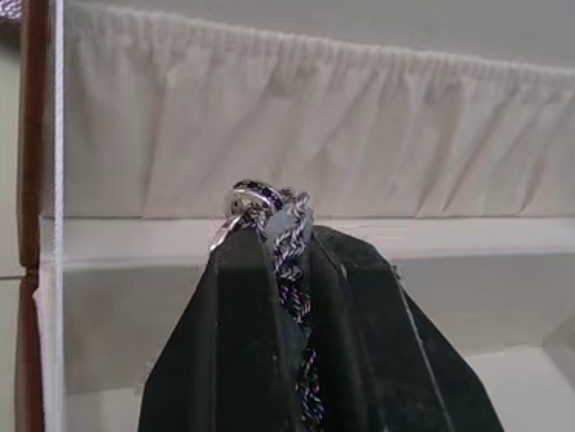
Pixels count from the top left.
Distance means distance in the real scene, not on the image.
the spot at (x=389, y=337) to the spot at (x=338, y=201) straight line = 132 millimeters
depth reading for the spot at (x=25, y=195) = 139 millimeters
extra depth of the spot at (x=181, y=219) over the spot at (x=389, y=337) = 112 millimeters
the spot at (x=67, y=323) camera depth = 155 millimeters
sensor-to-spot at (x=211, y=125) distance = 169 millimeters
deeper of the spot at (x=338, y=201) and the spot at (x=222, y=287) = The spot at (x=338, y=201)
